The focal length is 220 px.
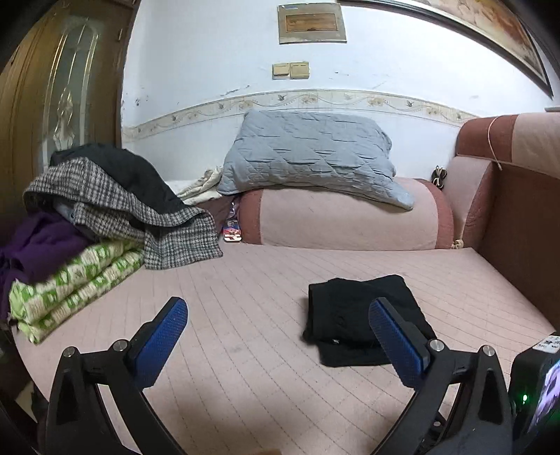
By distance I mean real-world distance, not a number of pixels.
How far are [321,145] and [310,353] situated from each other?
24.36 inches

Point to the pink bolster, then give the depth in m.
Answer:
(343, 217), 0.670 m

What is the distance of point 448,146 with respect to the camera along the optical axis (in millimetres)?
730

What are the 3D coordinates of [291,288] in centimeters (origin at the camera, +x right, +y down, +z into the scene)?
(2.9, 11.9, 46.9)

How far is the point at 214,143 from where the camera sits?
3.229 feet

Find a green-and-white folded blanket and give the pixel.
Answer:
[70, 290]

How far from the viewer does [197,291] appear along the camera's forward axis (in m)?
0.456

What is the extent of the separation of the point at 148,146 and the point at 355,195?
3.905ft

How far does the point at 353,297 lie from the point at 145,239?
1.843 ft

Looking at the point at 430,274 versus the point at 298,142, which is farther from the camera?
the point at 298,142

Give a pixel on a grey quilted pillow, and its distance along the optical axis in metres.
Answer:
(308,154), 0.661 metres

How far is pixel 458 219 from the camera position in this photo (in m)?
0.604

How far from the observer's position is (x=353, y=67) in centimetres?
72.0

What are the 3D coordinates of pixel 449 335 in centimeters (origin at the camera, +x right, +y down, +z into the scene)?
(31.3, 18.4, 26.9)

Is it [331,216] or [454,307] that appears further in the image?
[331,216]

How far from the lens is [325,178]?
65.9cm

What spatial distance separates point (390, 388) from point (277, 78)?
1.132m

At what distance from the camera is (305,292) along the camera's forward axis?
0.455 m

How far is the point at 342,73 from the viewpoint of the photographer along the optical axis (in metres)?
0.745

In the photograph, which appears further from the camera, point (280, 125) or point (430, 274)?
point (280, 125)
